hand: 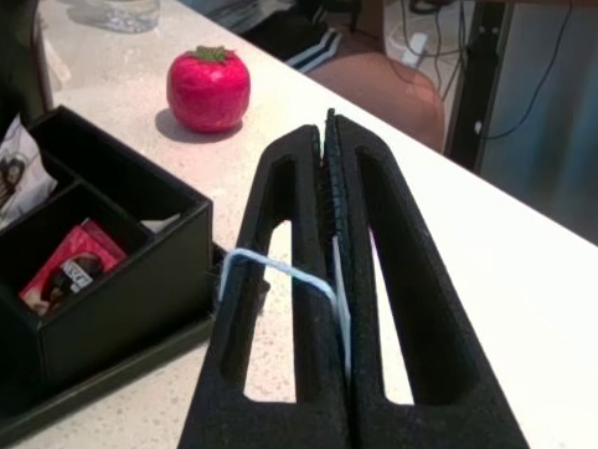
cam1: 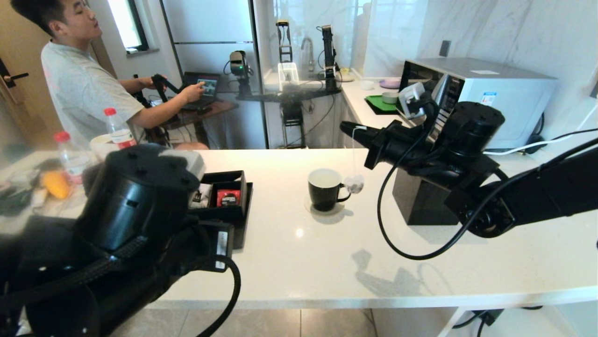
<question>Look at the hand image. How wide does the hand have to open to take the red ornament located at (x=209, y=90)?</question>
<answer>7.4 centimeters</answer>
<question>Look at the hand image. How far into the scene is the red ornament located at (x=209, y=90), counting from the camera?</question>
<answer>69.4 centimeters</answer>
